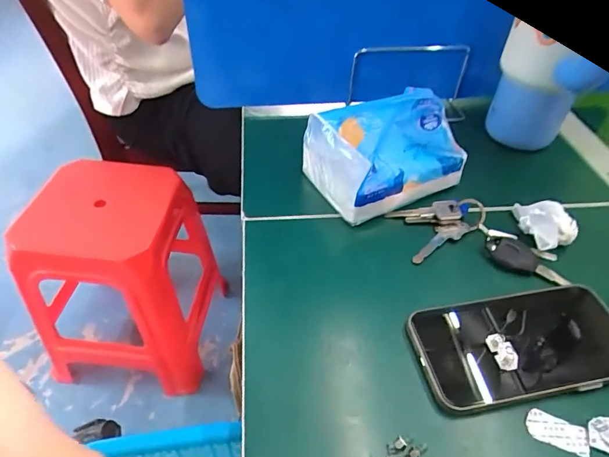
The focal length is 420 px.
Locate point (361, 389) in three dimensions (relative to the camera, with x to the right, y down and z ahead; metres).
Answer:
(0.040, 0.111, 0.293)

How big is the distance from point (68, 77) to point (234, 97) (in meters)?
0.516

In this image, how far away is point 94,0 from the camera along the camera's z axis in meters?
0.756

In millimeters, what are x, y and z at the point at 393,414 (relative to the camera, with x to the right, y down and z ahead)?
(59, 123, 281)

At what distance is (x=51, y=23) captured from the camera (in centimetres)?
78.3

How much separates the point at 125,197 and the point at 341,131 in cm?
70.3

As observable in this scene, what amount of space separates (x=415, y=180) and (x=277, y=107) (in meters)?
0.226

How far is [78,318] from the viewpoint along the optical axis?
3.720ft

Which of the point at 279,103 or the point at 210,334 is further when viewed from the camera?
the point at 210,334

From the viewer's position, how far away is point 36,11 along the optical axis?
76.7cm

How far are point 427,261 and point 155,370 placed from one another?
0.765 metres

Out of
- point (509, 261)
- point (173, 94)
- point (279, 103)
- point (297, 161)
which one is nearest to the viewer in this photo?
point (509, 261)

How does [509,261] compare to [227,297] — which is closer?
[509,261]

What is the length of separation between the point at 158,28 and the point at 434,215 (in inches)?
20.81

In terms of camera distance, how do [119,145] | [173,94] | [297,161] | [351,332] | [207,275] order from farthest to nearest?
[207,275]
[119,145]
[173,94]
[297,161]
[351,332]

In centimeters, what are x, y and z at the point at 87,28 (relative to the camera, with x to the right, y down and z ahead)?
(-40.4, -37.3, 78.9)

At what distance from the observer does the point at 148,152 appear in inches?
38.07

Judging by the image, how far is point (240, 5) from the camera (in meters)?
0.343

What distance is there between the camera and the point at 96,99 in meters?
0.855

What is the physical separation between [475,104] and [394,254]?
0.299 m

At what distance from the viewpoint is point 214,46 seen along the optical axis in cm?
44.7

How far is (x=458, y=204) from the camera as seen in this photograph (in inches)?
15.93

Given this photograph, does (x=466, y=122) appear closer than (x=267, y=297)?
No
